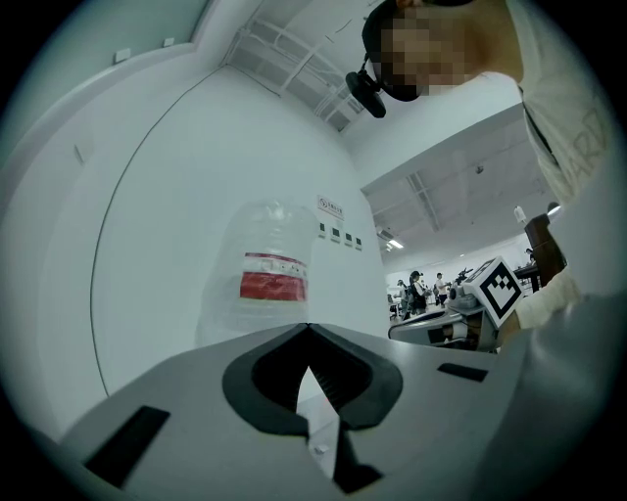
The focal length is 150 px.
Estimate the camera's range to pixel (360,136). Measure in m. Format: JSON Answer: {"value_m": 1.71}
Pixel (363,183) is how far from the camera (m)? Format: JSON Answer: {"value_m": 1.52}
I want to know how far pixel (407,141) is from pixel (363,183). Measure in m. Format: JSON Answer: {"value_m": 0.64}
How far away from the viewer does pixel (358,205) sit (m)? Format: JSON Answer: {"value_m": 1.37}
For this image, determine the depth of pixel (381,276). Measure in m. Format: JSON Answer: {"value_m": 1.28}
